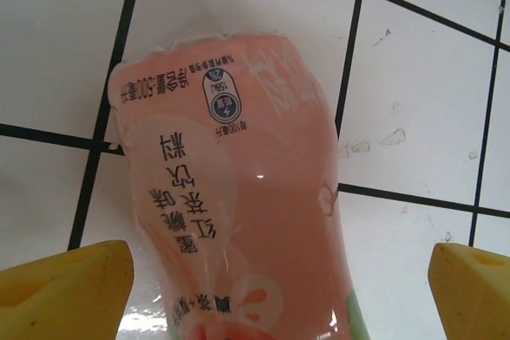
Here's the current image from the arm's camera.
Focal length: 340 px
* **the pink-labelled bottle at 235,211 left or right of hand:** left
* **the pink-labelled bottle at 235,211 up/down offset (gripper frame):** up 19 mm
